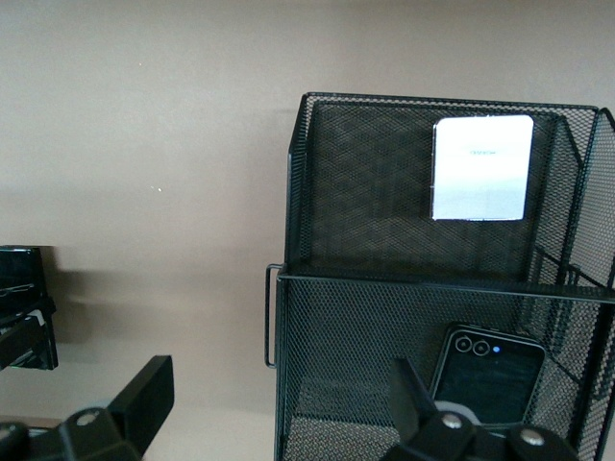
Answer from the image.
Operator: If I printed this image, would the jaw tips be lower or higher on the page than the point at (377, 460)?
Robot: Higher.
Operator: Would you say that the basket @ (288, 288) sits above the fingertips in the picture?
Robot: Yes.
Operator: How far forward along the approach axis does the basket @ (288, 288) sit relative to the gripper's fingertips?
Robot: Approx. 12.1 cm.
